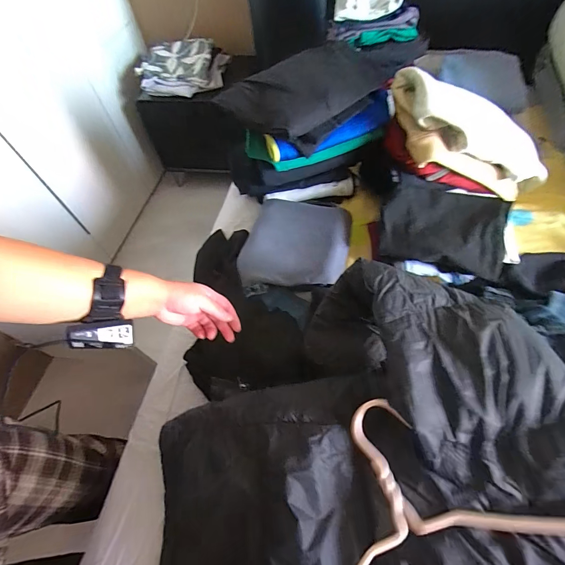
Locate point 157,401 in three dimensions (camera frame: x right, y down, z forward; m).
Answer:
(-0.240, 0.227, 0.598)

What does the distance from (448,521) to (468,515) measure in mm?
18

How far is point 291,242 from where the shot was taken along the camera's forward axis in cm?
68.4

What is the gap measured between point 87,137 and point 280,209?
4.028ft

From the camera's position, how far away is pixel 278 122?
2.066 ft

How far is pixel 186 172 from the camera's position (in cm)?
161.3

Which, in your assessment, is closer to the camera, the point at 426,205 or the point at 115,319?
the point at 115,319

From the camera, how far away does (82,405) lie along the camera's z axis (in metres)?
1.062

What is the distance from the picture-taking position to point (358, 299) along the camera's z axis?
45.4 centimetres

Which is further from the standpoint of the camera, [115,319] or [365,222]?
[365,222]

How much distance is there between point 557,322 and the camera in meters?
0.476

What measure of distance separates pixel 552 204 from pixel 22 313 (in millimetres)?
1029

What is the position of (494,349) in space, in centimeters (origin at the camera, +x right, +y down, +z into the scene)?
(22.2, 7.0, 32.9)

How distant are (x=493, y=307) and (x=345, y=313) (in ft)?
0.608

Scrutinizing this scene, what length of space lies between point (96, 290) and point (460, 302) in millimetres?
446

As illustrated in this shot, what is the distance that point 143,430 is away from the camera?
569 millimetres

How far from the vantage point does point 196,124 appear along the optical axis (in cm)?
140.0

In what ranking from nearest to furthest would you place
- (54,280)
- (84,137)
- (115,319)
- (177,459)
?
(54,280)
(115,319)
(177,459)
(84,137)

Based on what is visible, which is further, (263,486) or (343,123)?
(343,123)

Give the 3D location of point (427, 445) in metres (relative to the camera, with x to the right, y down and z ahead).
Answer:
(0.148, 0.166, 0.318)

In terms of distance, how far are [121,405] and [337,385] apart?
0.937 m

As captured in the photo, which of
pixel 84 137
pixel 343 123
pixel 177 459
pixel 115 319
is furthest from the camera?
pixel 84 137

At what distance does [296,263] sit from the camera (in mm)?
659
